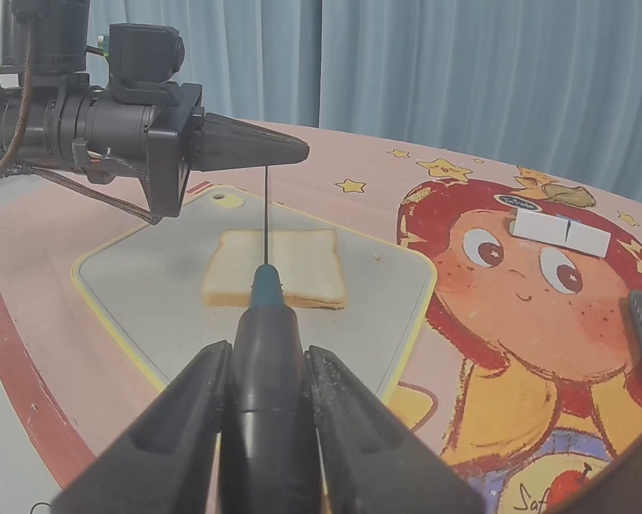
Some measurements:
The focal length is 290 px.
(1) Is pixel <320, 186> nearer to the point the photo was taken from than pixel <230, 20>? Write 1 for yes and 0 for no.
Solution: 1
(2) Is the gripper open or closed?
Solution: The gripper is closed around the handle of a tool.
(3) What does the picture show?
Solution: A robot gripper holds a knife-like tool over a slice of bread on a grey board with a yellow edge, with another robot arm at the left and a cartoon-print tablecloth below.
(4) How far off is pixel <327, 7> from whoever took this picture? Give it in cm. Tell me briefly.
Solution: I'd estimate 71.8 cm.
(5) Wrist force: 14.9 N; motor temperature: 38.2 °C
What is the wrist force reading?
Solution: 14.9 N
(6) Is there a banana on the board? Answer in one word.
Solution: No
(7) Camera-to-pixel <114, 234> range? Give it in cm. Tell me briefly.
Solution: Maybe 24.0 cm.
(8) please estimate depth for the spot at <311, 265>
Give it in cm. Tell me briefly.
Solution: Maybe 21.1 cm.
